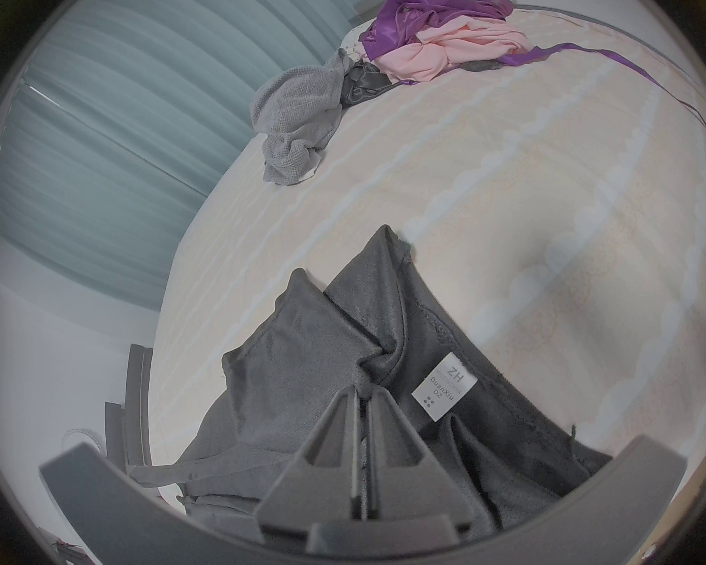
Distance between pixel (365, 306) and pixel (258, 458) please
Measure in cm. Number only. 15.5
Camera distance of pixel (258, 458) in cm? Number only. 12.3
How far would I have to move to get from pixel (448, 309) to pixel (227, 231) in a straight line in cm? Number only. 44.5
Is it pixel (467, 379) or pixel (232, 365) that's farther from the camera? pixel (232, 365)
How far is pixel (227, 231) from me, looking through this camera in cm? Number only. 38.5
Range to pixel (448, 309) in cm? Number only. 10.4
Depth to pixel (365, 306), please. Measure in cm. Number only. 12.2
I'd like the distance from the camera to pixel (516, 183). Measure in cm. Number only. 10.0
